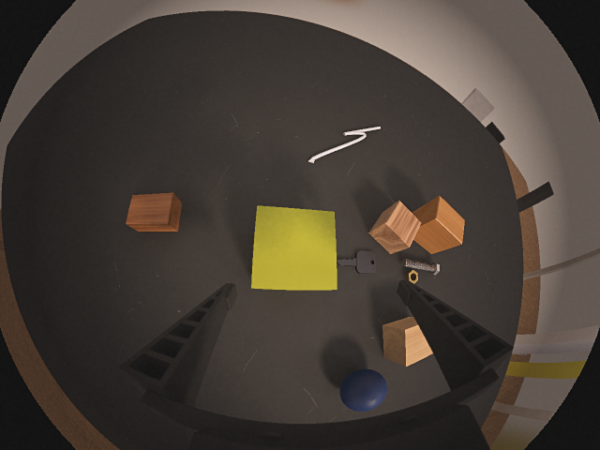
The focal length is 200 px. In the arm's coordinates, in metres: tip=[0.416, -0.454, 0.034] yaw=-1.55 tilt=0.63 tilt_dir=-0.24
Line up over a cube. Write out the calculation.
Cube: pixel (396, 228)
Where the gripper would land if lowered vertically: (301, 291)
Offset right in the image ≈ 0.077 m
Offset up in the image ≈ 0.048 m
Image right, in the arm's axes = (cos(yaw), sin(yaw)) = (cos(-1.55), sin(-1.55)) = (0.021, -1.000)
Image up, in the arm's axes = (-sin(yaw), cos(yaw)) = (1.000, 0.021)
Move = offset right × image right + offset up × image up = 0.077 × (0.021, -1.000) + 0.048 × (1.000, 0.021) = (0.050, -0.076) m
New position = tip + move = (0.416, -0.454) + (0.050, -0.076) = (0.466, -0.530) m
Length of the move = √(0.050² + (-0.076)²) = 0.091 m
Lined up to begin with (within 0.02 m)? 0.091 ≥ 0.02, so no
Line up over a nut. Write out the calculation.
Nut: pixel (412, 275)
Where the gripper would land if lowered vertically: (301, 291)
Offset right in the image ≈ 0.117 m
Offset up in the image ≈ 0.009 m
Image right, in the arm's axes = (cos(yaw), sin(yaw)) = (cos(-1.55), sin(-1.55)) = (0.021, -1.000)
Image up, in the arm's axes = (-sin(yaw), cos(yaw)) = (1.000, 0.021)
Move = offset right × image right + offset up × image up = 0.117 × (0.021, -1.000) + 0.009 × (1.000, 0.021) = (0.011, -0.117) m
New position = tip + move = (0.416, -0.454) + (0.011, -0.117) = (0.427, -0.571) m
Length of the move = √(0.011² + (-0.117)²) = 0.118 m
Lined up to begin with (within 0.02 m)? 0.118 ≥ 0.02, so no
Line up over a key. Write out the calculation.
Key: pixel (361, 262)
Where the gripper would land if lowered vertically: (301, 291)
Offset right in the image ≈ 0.055 m
Offset up in the image ≈ 0.024 m
Image right, in the arm's axes = (cos(yaw), sin(yaw)) = (cos(-1.55), sin(-1.55)) = (0.021, -1.000)
Image up, in the arm's axes = (-sin(yaw), cos(yaw)) = (1.000, 0.021)
Move = offset right × image right + offset up × image up = 0.055 × (0.021, -1.000) + 0.024 × (1.000, 0.021) = (0.025, -0.054) m
New position = tip + move = (0.416, -0.454) + (0.025, -0.054) = (0.441, -0.508) m
Length of the move = √(0.025² + (-0.054)²) = 0.060 m
Lined up to begin with (within 0.02 m)? 0.060 ≥ 0.02, so no
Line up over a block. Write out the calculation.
Block: pixel (294, 249)
Where the gripper would land if lowered vertically: (301, 291)
Offset right in the image ≈ -0.013 m
Offset up in the image ≈ 0.024 m
Image right, in the arm's axes = (cos(yaw), sin(yaw)) = (cos(-1.55), sin(-1.55)) = (0.021, -1.000)
Image up, in the arm's axes = (-sin(yaw), cos(yaw)) = (1.000, 0.021)
Move = offset right × image right + offset up × image up = -0.013 × (0.021, -1.000) + 0.024 × (1.000, 0.021) = (0.024, 0.014) m
New position = tip + move = (0.416, -0.454) + (0.024, 0.014) = (0.440, -0.440) m
Length of the move = √(0.024² + 0.014²) = 0.028 m
Lined up to begin with (within 0.02 m)? 0.028 ≥ 0.02, so no
